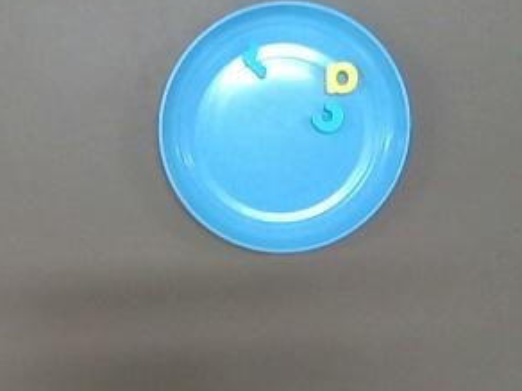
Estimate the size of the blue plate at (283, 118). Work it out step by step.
Real size ≈ 19.7 cm
Edges: (159, 127), (410, 127)
Size in pixels = 410 - 159 = 251 px
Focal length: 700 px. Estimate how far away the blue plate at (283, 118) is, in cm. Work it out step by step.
Distance = focal length * real size / size in pixels = 700 * 19.7 / 251 = 54.9 cm
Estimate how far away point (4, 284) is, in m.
0.598
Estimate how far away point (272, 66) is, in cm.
55.6
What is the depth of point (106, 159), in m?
0.579
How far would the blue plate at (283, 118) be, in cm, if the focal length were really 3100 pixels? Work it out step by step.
Distance = focal length * real size / size in pixels = 3100 * 19.7 / 251 = 243.3 cm
